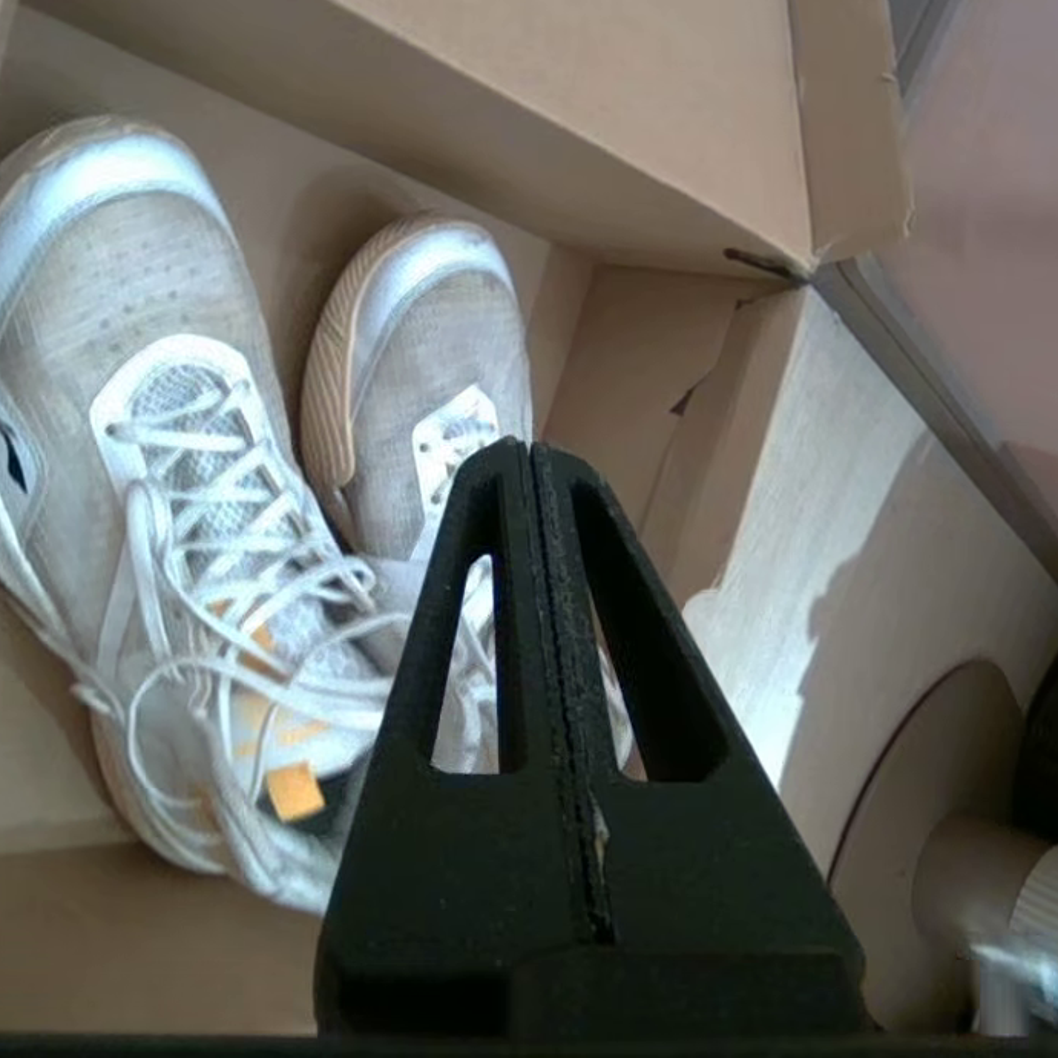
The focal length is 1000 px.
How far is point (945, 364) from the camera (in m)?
0.63
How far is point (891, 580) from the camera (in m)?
0.74
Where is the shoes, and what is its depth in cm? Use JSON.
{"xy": [134, 414], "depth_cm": 28.4}
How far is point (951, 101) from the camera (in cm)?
50.9
